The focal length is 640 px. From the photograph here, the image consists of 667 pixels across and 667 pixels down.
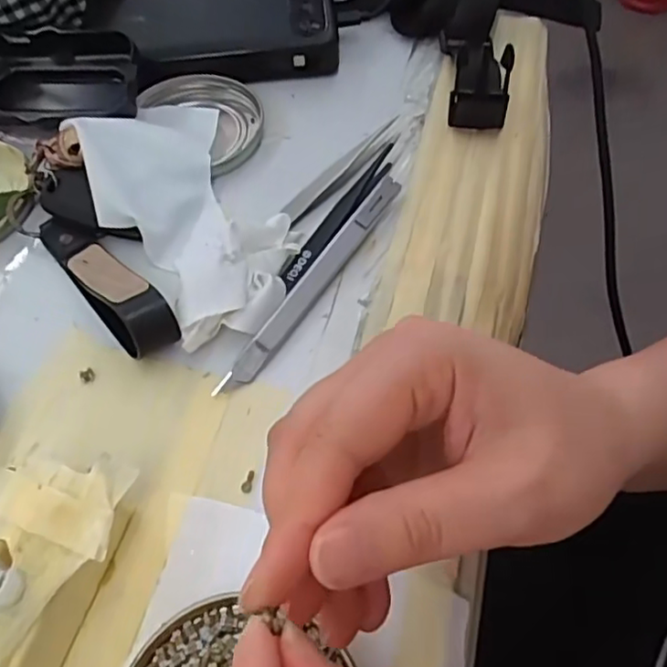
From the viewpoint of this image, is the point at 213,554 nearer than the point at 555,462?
No

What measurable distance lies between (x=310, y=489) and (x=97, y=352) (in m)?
0.156

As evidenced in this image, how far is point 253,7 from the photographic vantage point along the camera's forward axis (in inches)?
14.44

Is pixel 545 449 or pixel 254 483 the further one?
pixel 254 483

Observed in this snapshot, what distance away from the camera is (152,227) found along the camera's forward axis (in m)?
0.300

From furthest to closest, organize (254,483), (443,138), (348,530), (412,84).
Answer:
(412,84) > (443,138) > (254,483) > (348,530)

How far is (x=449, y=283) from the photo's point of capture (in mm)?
290

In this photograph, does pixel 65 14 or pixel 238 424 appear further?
pixel 65 14

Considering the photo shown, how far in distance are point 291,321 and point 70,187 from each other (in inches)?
5.21

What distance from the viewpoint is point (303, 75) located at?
0.377 m

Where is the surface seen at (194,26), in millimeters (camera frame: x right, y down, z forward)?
(-82, -180, 358)

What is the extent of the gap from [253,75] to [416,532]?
0.985 feet

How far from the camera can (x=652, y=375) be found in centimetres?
24.7

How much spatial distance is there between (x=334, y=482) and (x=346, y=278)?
151 mm

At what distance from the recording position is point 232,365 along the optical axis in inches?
10.72

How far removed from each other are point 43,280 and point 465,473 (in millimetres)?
227

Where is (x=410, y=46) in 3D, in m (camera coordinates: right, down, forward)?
(0.049, -0.183, 0.395)

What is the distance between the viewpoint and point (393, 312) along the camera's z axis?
28.4cm

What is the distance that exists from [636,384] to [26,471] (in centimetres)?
21.7

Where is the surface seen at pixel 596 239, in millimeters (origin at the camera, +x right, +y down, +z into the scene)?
(415, -150, 1017)

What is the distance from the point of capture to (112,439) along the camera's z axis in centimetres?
25.9

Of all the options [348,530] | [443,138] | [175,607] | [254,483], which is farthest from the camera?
[443,138]

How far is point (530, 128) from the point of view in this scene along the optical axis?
1.145 ft
